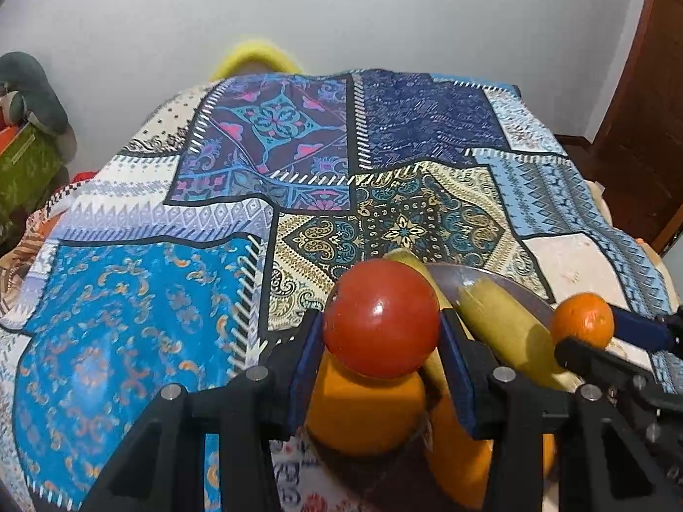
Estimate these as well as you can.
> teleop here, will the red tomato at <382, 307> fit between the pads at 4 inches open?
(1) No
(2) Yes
(2) Yes
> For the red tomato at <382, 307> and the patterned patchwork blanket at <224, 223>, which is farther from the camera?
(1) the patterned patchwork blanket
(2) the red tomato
(1) the patterned patchwork blanket
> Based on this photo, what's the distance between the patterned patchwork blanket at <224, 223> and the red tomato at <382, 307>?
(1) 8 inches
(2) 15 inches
(1) 8 inches
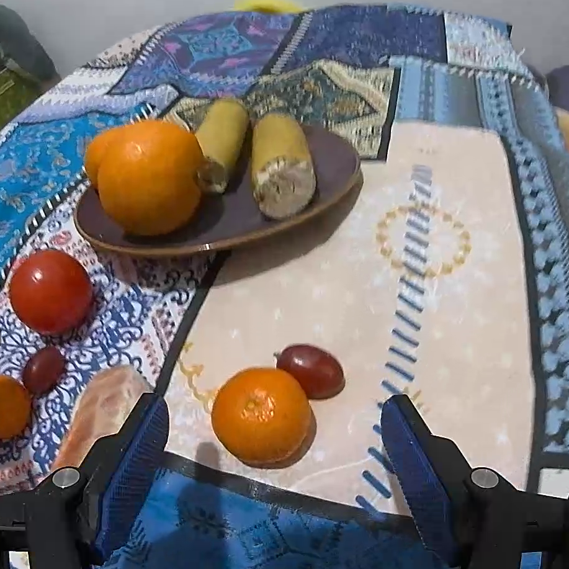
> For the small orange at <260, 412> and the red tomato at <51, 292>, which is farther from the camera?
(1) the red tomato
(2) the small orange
(1) the red tomato
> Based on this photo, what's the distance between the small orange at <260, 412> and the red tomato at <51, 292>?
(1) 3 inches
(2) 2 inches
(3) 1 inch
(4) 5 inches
(4) 5 inches
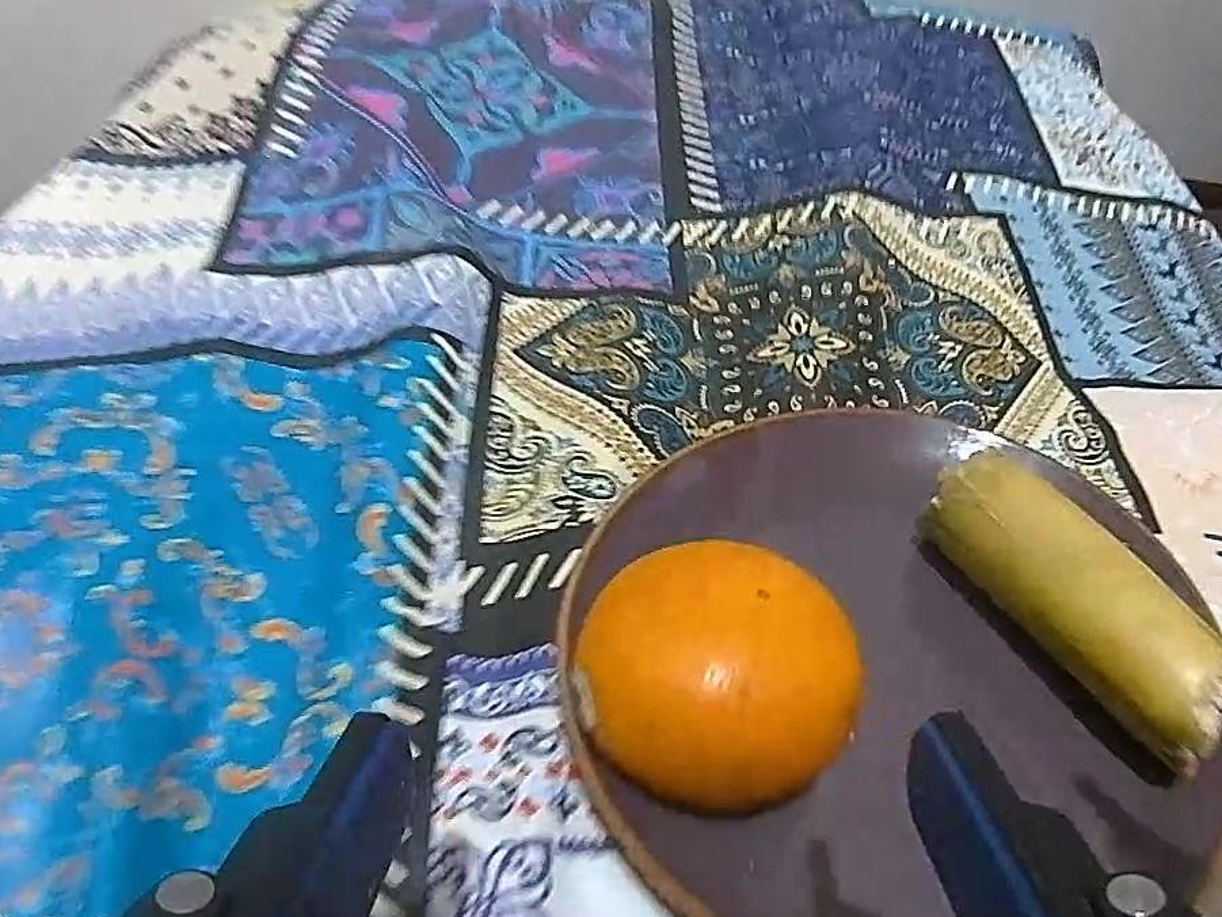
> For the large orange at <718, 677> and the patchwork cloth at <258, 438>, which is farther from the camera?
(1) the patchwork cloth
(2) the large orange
(1) the patchwork cloth
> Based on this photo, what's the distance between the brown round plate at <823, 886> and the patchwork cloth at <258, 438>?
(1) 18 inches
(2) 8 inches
(2) 8 inches
